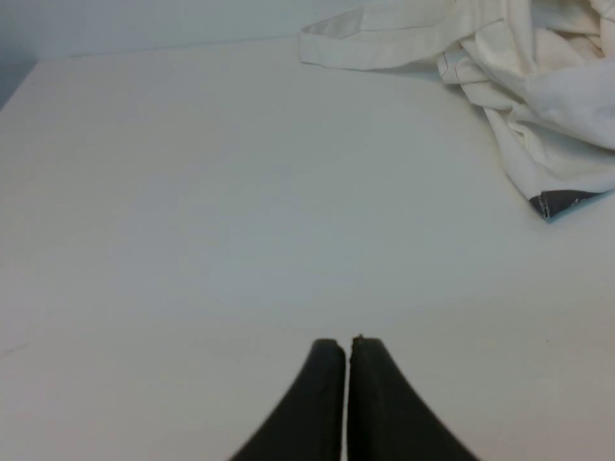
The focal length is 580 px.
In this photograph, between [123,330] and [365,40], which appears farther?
[365,40]

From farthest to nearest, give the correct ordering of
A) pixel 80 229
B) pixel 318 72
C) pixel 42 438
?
pixel 318 72 > pixel 80 229 > pixel 42 438

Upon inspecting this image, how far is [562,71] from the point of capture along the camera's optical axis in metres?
0.317

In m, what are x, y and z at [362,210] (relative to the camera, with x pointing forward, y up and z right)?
(0.348, 0.012, 0.033)

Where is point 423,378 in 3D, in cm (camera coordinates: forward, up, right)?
(25.8, -6.7, 5.2)

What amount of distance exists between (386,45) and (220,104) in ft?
0.472

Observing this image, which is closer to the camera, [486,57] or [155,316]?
[155,316]

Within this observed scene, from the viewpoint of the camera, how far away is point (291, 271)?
12.45 inches

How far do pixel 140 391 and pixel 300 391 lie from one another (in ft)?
0.658

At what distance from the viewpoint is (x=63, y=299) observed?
0.319 metres

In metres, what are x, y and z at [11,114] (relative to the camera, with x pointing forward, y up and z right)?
(0.478, 0.092, -0.236)

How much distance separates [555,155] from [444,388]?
0.179m

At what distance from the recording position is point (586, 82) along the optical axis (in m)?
0.313

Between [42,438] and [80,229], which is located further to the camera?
[80,229]

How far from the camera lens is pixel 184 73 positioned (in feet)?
1.644

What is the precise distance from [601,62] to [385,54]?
19.5 cm

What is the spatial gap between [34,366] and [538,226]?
274mm

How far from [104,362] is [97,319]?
29mm

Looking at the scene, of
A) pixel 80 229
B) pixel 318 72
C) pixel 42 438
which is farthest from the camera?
pixel 318 72

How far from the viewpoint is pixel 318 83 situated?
46.9 cm

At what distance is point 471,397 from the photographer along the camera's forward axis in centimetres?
24.9

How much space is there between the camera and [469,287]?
295 millimetres

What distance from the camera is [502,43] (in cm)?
36.0
